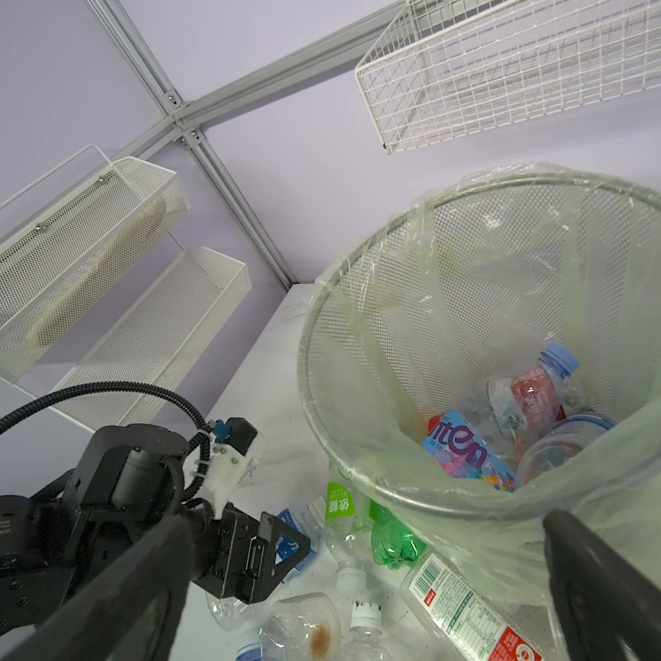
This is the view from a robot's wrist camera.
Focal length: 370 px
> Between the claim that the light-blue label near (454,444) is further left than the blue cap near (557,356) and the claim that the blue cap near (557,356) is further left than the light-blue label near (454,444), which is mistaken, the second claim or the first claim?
The second claim.
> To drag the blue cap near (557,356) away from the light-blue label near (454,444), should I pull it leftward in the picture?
No.
